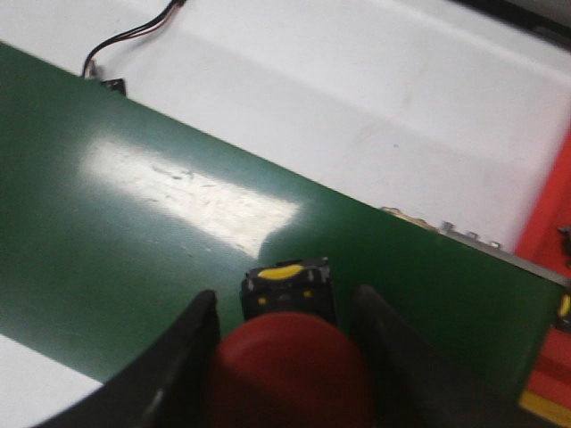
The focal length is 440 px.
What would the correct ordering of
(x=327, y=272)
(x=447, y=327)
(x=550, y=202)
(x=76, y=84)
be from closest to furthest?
(x=327, y=272)
(x=447, y=327)
(x=76, y=84)
(x=550, y=202)

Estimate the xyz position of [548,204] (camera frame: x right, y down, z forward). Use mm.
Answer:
(168, 1, 281)

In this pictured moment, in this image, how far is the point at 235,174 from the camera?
247 mm

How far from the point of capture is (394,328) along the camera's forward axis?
0.09 meters

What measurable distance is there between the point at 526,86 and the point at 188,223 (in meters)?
0.26

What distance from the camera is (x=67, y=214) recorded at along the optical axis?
0.25 m

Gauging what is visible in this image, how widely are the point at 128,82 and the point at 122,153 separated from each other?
10.1cm

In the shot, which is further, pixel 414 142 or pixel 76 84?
pixel 414 142

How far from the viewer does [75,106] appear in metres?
0.26

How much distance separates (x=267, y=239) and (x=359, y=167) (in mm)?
109

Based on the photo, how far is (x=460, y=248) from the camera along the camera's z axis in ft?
0.79

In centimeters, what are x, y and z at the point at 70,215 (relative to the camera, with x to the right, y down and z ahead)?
(-11.9, 0.7, 24.9)

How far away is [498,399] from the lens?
0.07m

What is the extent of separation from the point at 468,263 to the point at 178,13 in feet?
0.88

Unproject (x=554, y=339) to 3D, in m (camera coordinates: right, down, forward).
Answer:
(0.183, 0.091, 0.298)

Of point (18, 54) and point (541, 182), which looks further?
point (541, 182)

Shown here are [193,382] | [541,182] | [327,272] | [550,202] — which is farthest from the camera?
[541,182]

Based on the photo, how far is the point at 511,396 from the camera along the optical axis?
23.2 cm

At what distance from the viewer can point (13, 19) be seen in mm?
334

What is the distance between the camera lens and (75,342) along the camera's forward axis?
0.794 ft

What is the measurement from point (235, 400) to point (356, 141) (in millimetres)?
256

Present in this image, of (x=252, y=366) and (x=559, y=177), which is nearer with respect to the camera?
(x=252, y=366)

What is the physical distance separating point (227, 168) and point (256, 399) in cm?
17.4
